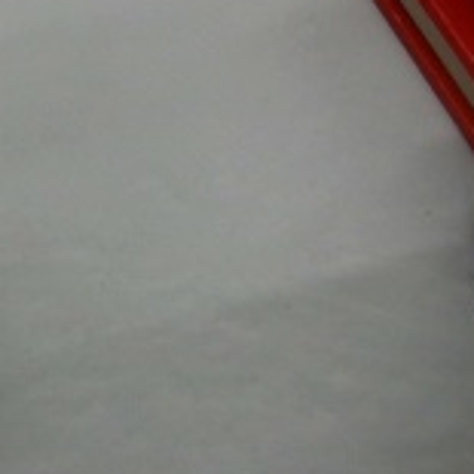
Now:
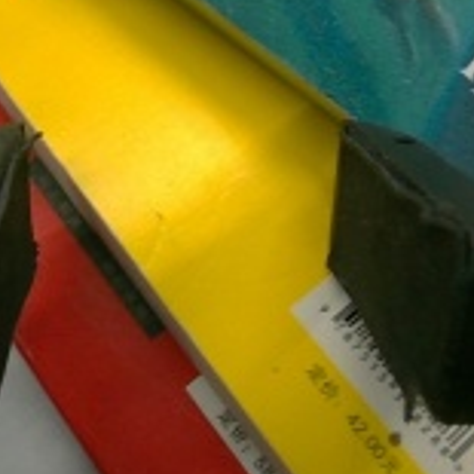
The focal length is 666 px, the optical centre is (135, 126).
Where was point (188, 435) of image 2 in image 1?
out of view
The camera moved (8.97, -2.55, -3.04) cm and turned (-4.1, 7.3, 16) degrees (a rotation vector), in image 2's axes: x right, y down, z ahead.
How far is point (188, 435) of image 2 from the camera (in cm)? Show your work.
In image 1: out of view, so can't triangulate
Estimated depth ≈ 11.2 cm
